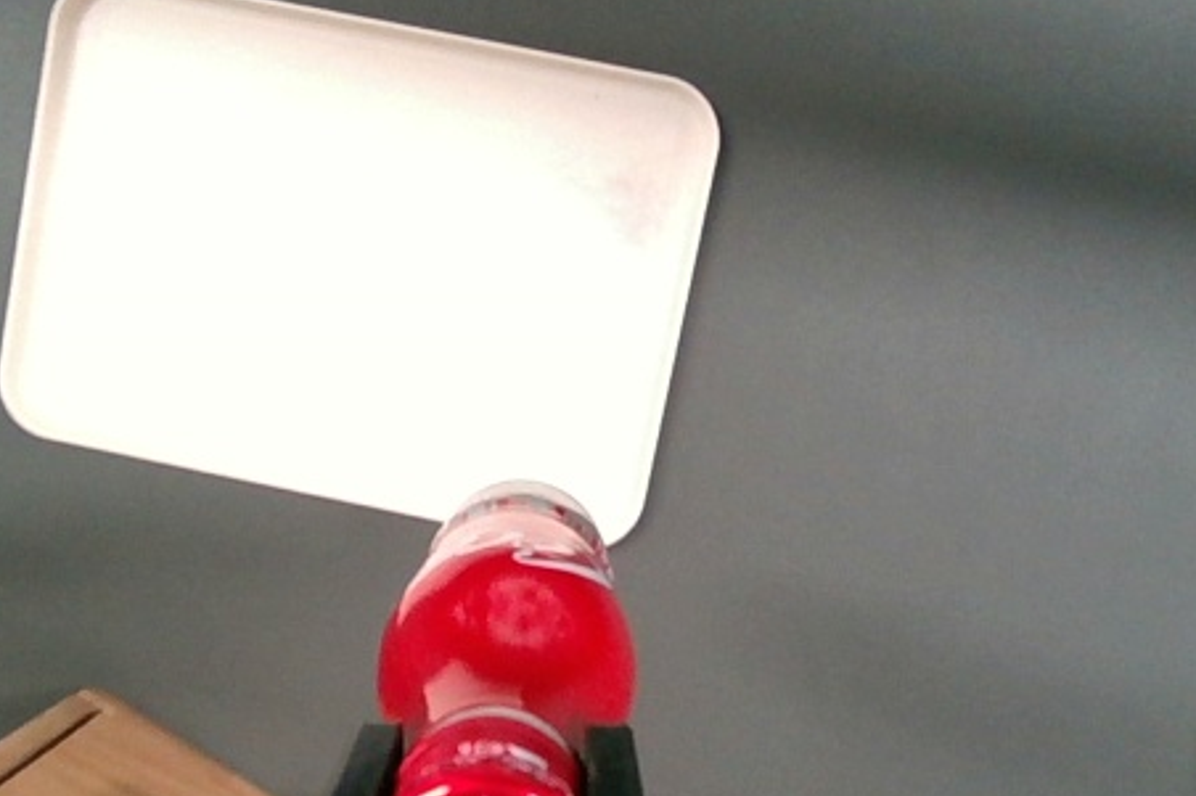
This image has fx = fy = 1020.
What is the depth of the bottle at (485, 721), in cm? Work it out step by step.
Actual size ≈ 3.6 cm
Endpoints: (400, 721), (612, 721)
Size in pixels = 612 - 400 = 212 px
Depth = focal length × actual size / size in pixels = 1020 × 3.6 / 212 = 17.3 cm
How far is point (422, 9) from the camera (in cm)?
56.2
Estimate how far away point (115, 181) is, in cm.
57.7
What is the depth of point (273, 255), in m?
0.578
